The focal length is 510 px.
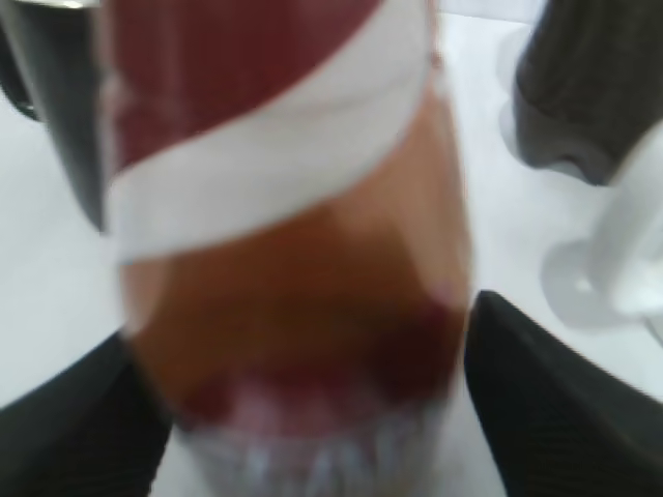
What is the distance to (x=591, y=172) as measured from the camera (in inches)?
6.84

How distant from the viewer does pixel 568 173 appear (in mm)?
178

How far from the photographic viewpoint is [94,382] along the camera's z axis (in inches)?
3.11

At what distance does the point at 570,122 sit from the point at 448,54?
0.096 metres

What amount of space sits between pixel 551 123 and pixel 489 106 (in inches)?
1.69

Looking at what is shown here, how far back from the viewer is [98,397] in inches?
2.96

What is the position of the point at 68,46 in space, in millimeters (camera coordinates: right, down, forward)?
(-59, -41, 115)

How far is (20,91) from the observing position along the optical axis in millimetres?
181

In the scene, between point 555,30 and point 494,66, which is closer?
point 555,30

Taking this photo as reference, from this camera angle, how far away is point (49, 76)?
0.122 meters

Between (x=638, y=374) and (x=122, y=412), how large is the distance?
116 mm

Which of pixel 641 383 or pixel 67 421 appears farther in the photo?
pixel 641 383

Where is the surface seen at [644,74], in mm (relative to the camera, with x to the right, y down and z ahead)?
(91, -46, 150)

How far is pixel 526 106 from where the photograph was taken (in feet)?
0.601

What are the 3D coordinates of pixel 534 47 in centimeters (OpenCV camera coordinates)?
(7.0, -6.4, 17.8)

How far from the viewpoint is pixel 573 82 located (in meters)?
0.162

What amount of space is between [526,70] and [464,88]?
0.142ft

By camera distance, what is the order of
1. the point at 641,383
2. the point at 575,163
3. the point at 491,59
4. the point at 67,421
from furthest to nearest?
the point at 491,59, the point at 575,163, the point at 641,383, the point at 67,421

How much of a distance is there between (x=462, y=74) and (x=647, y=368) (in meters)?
0.152

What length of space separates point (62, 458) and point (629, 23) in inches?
6.55

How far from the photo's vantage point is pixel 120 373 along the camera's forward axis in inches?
3.22

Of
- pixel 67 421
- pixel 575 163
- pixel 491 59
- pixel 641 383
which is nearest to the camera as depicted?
pixel 67 421

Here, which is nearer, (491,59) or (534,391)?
(534,391)
